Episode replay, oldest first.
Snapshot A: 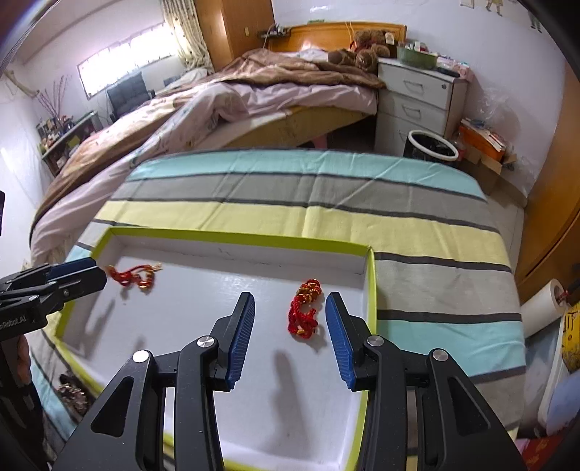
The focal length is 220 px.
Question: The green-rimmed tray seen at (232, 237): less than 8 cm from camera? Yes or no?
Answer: No.

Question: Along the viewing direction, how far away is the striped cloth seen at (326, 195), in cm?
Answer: 23 cm.

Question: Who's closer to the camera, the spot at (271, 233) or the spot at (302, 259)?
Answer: The spot at (302, 259).

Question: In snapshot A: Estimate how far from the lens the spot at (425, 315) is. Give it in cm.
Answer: 14 cm.

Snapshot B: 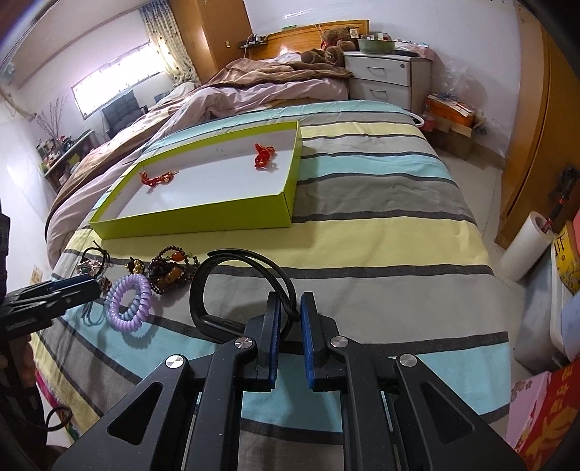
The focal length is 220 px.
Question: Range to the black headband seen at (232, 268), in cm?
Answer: 16 cm.

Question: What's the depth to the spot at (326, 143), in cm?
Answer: 26 cm.

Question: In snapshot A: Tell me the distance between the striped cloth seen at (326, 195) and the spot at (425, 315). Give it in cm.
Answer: 15 cm.

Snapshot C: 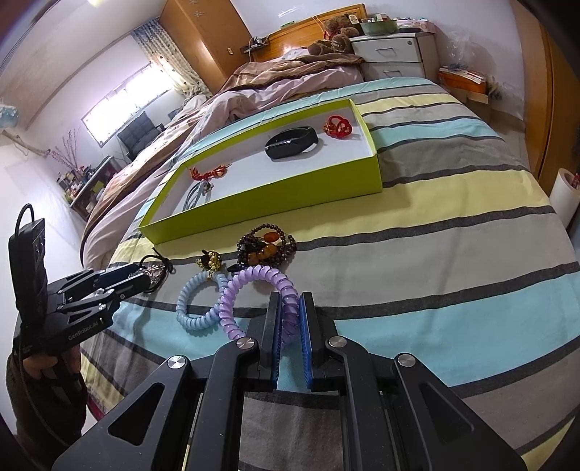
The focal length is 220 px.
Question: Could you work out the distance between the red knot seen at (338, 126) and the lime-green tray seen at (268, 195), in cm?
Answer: 13 cm.

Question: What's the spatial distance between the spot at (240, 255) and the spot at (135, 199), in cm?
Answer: 71 cm.

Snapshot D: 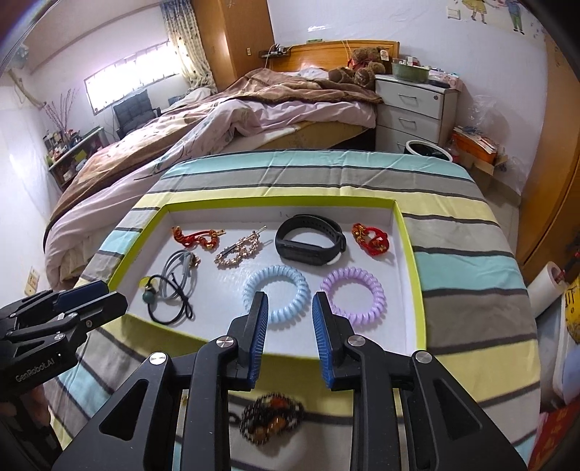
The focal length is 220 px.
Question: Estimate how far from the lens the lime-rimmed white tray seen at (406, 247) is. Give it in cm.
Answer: 17 cm.

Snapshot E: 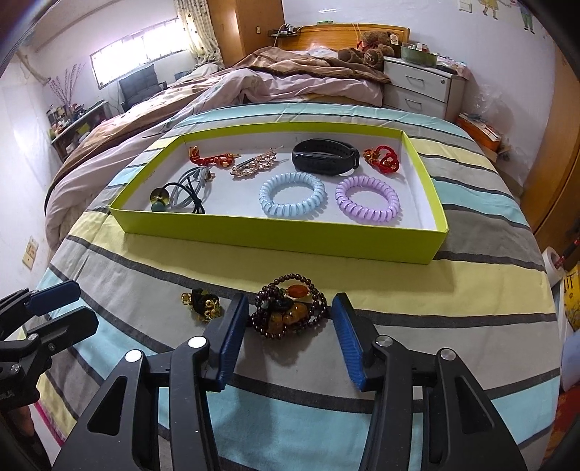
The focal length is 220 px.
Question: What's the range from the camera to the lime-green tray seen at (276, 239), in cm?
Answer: 14 cm.

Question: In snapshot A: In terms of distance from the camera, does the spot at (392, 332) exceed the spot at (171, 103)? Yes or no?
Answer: No.

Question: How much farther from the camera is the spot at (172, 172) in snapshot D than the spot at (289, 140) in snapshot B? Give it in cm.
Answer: 15 cm.

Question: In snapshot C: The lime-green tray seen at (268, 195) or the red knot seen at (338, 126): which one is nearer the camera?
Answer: The lime-green tray.

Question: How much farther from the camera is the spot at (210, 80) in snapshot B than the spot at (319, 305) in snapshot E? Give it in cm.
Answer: 160 cm.

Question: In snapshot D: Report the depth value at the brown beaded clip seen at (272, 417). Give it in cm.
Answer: 11 cm.

